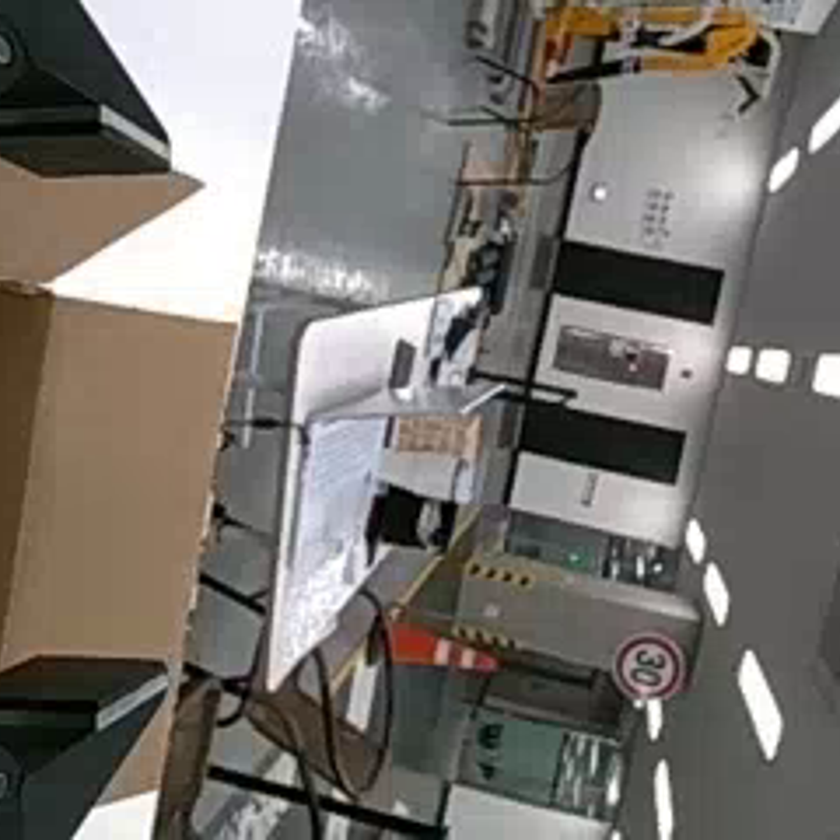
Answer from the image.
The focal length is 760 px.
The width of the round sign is 0.45 m.
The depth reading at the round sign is 4.89 m.
